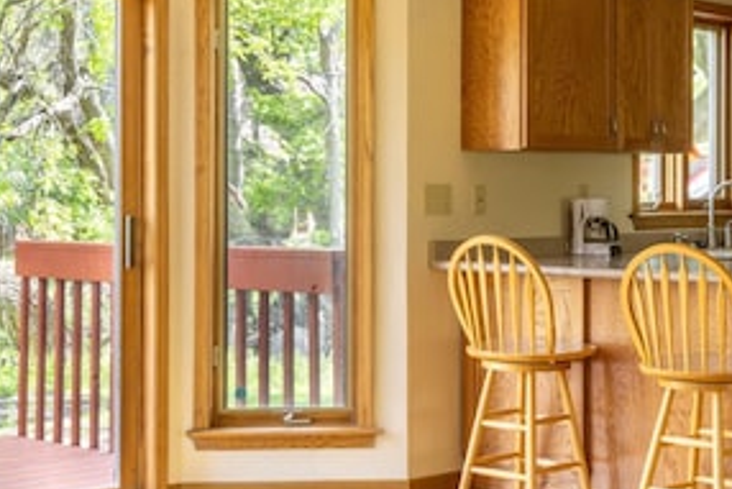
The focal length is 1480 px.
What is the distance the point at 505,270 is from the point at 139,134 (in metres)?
1.43

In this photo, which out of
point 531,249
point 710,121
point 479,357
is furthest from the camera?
point 710,121

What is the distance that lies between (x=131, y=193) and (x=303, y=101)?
72cm

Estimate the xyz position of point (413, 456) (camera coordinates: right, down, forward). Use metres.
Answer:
(0.18, 0.79, 5.54)

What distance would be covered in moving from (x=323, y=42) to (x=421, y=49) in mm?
367

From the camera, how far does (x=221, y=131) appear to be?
5.49 meters

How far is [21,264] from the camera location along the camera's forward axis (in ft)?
17.0

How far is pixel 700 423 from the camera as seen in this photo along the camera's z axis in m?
4.84

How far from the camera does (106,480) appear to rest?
17.9ft

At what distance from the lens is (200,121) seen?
213 inches

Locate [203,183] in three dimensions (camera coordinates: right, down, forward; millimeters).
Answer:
(-593, -226, 5427)

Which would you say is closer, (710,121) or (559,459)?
(559,459)

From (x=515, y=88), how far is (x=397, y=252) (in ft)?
2.49

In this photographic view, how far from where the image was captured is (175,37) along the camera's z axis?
5.39 metres

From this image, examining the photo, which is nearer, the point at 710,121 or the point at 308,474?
the point at 308,474

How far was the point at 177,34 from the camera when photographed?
5402 millimetres

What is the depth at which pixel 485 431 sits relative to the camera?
567cm

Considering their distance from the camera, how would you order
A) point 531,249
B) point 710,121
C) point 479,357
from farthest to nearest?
point 710,121
point 531,249
point 479,357

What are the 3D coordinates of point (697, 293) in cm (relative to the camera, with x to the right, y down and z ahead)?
(108, 16, 480)

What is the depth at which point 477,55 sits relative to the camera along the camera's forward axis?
565cm

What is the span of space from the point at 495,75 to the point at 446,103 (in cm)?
22

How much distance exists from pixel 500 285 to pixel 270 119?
109cm
